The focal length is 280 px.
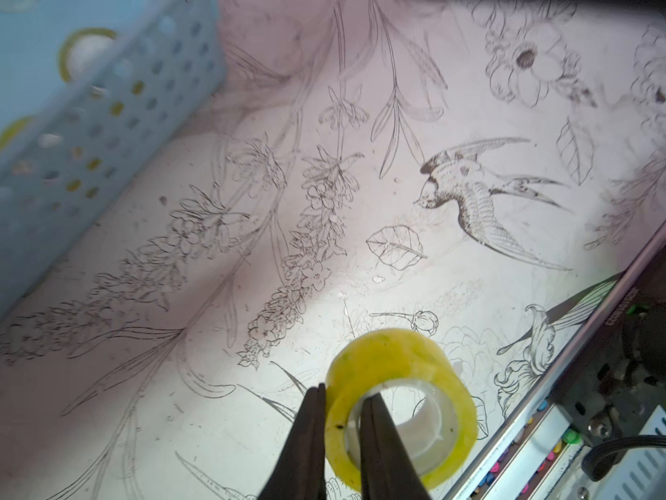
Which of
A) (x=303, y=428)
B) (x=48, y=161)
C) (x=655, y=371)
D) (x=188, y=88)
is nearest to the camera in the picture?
(x=303, y=428)

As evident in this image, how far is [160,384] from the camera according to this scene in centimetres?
18.8

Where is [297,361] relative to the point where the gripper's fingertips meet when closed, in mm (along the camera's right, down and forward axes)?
(-29, 24, 103)

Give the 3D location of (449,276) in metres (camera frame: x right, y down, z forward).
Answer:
(0.092, 0.020, 0.217)

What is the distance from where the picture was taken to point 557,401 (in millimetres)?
215

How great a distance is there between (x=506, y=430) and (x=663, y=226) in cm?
23.2

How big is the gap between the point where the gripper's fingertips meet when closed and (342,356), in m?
0.017

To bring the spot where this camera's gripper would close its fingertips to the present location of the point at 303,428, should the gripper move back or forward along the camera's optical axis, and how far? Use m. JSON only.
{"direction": "back", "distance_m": 0.021}

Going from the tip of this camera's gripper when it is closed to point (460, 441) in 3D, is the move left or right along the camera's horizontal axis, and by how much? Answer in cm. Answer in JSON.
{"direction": "right", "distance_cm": 3.7}

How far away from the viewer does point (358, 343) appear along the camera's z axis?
9.2 centimetres

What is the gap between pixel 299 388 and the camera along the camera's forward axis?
19.8 cm

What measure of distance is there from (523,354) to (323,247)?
0.181 m

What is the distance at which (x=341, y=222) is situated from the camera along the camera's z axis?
8.27 inches

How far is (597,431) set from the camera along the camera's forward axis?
0.683ft

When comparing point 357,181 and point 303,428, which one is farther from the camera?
point 357,181

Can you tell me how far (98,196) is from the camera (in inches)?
6.99

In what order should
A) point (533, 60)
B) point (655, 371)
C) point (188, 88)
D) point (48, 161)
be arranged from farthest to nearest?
point (533, 60), point (655, 371), point (188, 88), point (48, 161)

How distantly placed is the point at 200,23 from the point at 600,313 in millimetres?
356

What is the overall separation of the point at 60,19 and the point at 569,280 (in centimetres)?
42.2

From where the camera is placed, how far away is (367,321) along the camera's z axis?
0.207 m

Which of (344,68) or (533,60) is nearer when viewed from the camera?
(344,68)

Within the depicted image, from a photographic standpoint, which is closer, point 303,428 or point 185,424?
point 303,428

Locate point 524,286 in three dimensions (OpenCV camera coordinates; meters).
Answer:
(0.158, 0.028, 0.225)

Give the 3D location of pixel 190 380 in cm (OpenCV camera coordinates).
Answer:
(-9.4, 8.0, 19.0)

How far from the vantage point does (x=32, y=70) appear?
19.0 centimetres

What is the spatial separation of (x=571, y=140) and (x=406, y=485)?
303 millimetres

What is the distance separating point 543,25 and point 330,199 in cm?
25.3
